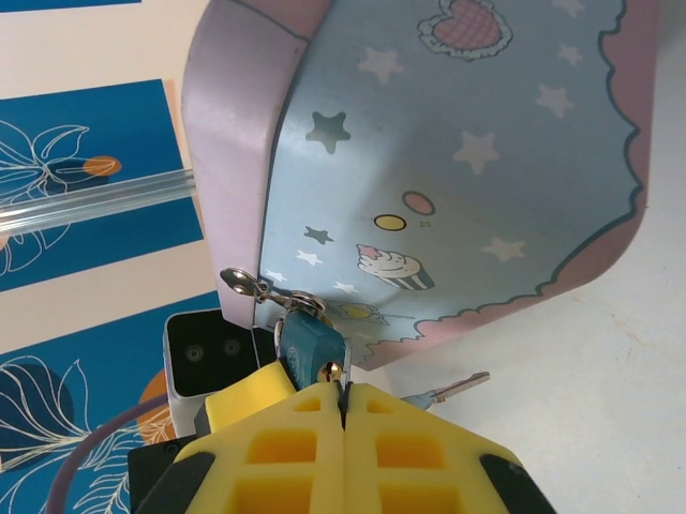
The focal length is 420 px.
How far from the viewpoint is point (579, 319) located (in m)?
0.179

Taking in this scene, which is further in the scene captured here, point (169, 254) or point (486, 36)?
point (169, 254)

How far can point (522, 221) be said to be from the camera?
67mm

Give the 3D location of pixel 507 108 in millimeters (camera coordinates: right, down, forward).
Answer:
(26, -23, 66)

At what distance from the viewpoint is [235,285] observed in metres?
0.128

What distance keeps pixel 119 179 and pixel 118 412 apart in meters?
0.420

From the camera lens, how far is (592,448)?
0.631 feet

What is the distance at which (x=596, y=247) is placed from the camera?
67 millimetres

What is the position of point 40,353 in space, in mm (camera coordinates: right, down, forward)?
(-508, 164, 704)

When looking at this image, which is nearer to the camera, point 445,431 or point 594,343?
point 445,431

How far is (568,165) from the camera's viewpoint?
0.211 ft

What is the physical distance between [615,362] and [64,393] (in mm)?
794

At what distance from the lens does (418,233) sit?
0.251 ft

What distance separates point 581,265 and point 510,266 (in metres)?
0.011

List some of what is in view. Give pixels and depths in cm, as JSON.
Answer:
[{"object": "tiny dark-blue padlock", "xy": [309, 345], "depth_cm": 11.6}, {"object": "key", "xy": [334, 372], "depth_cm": 11.7}]

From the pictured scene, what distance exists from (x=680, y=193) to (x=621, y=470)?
0.125 m

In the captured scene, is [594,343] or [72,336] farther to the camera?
[72,336]

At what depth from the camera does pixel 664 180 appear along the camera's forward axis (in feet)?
0.435
